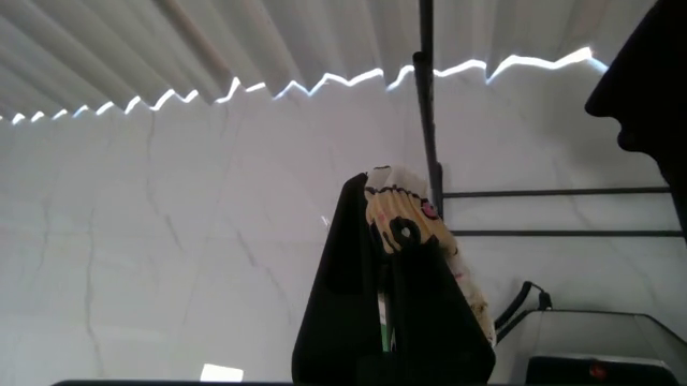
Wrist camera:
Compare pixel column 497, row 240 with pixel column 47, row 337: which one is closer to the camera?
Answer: pixel column 497, row 240
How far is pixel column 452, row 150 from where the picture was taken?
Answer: 131 cm
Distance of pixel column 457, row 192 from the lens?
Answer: 124 cm
